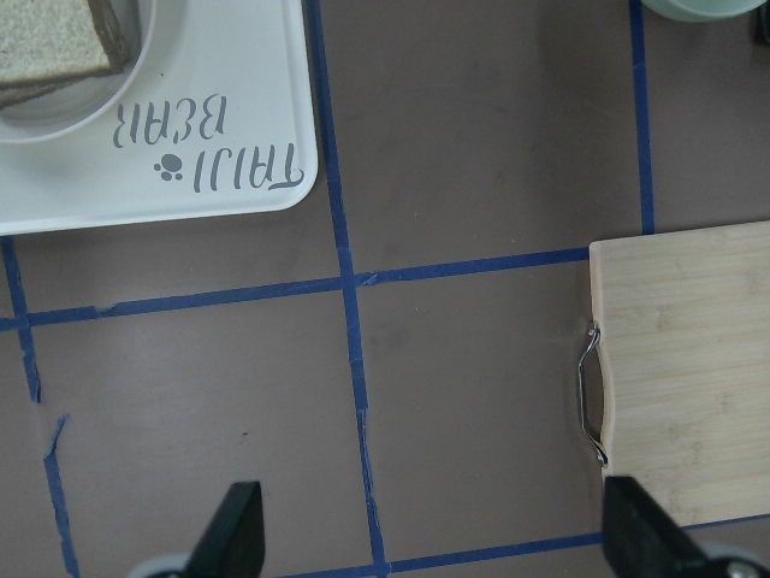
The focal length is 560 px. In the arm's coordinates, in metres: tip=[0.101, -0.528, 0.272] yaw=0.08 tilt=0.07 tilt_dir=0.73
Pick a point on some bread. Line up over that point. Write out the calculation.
Bread: at (57, 42)
Spot straight below the gripper: (383, 340)
Gap right in the image ≈ -0.206 m
Gap up in the image ≈ 0.207 m
Image right, in the arm's axes = (cos(yaw), sin(yaw)) = (cos(0.08), sin(0.08)) = (0.997, 0.080)
Image up, in the arm's axes = (-sin(yaw), cos(yaw)) = (-0.080, 0.997)
Move = gap right × image right + gap up × image up = -0.206 × (0.997, 0.080) + 0.207 × (-0.080, 0.997) = (-0.222, 0.190) m
Goal = tip + move = (0.101, -0.528) + (-0.222, 0.190) = (-0.121, -0.338) m
Length of the move = √((-0.222)² + 0.190²) = 0.292 m
Already lined up (within 0.02 m)? 0.292 ≥ 0.02, so no
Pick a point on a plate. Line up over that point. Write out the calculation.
Plate: at (46, 117)
Spot straight below the gripper: (383, 340)
Gap right in the image ≈ -0.235 m
Gap up in the image ≈ 0.169 m
Image right, in the arm's axes = (cos(yaw), sin(yaw)) = (cos(0.08), sin(0.08)) = (0.997, 0.080)
Image up, in the arm's axes = (-sin(yaw), cos(yaw)) = (-0.080, 0.997)
Move = gap right × image right + gap up × image up = -0.235 × (0.997, 0.080) + 0.169 × (-0.080, 0.997) = (-0.248, 0.150) m
Goal = tip + move = (0.101, -0.528) + (-0.248, 0.150) = (-0.147, -0.378) m
Length of the move = √((-0.248)² + 0.150²) = 0.290 m
Already lined up (within 0.02 m)? 0.290 ≥ 0.02, so no
